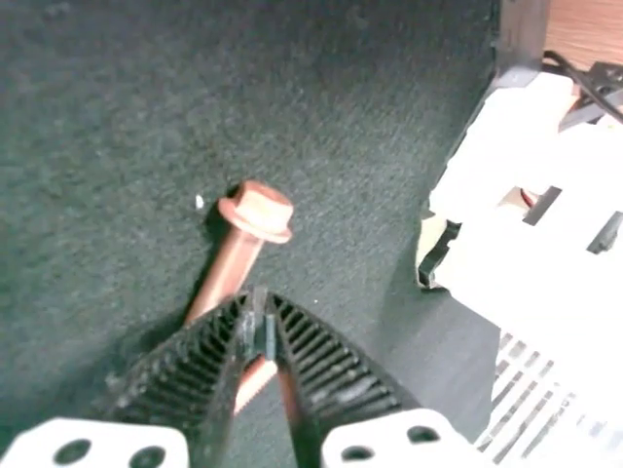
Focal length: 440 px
From where the picture was taken, the point at column 87, row 32 is about 0.096 m away.
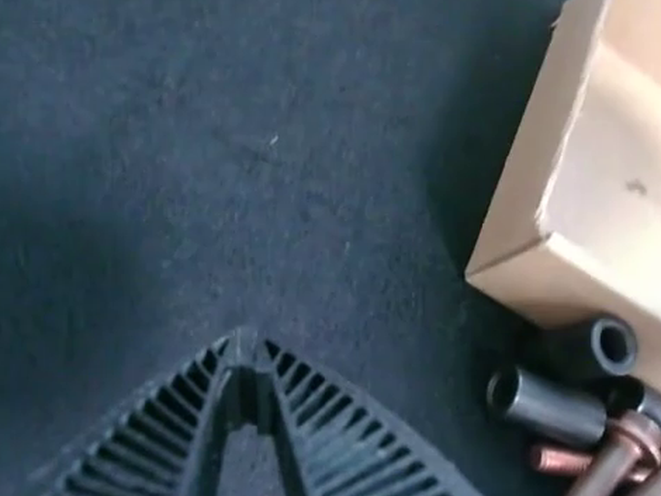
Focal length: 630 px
From where the picture was taken, the point at column 653, row 402 is about 0.193 m away.
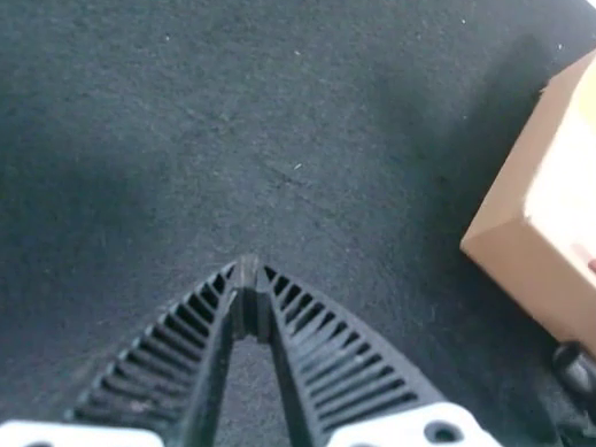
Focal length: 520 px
From where the picture was taken, the point at column 391, row 15 is about 0.341 m away.
